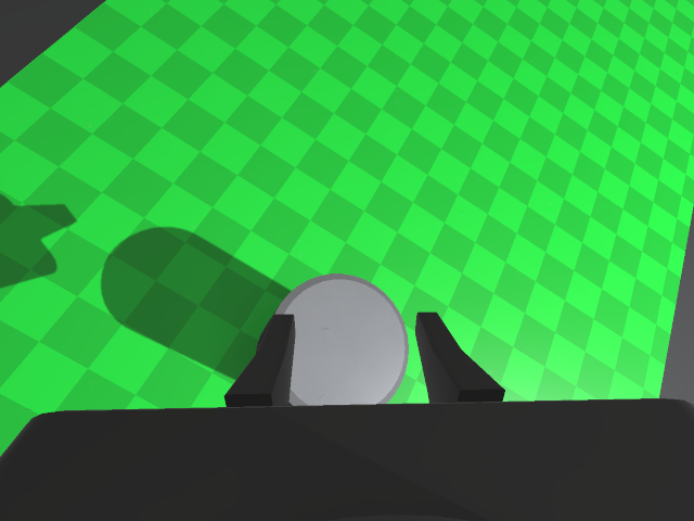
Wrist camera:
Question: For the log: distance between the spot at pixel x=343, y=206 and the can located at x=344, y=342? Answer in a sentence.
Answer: The 3D distance between the spot at pixel x=343, y=206 and the can located at x=344, y=342 comes to 168 mm.

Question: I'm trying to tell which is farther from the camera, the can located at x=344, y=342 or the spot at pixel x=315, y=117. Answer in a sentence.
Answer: Ranking the can located at x=344, y=342 and the spot at pixel x=315, y=117 by depth, the farther comes out as the spot at pixel x=315, y=117.

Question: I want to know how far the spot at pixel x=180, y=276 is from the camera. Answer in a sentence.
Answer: The distance between the lens and the spot at pixel x=180, y=276 is 289 mm.

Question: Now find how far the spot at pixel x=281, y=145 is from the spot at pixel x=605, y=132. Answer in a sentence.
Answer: The Euclidean distance from the spot at pixel x=605, y=132 to the spot at pixel x=281, y=145 measures 378 mm.

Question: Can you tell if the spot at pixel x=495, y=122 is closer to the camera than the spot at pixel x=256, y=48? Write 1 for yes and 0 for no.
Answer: 0

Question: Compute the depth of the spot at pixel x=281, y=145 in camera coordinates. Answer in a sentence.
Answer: The camera depth at the spot at pixel x=281, y=145 is 341 mm.

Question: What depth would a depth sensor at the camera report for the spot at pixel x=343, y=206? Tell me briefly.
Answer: The spot at pixel x=343, y=206 sits 341 mm from the camera.

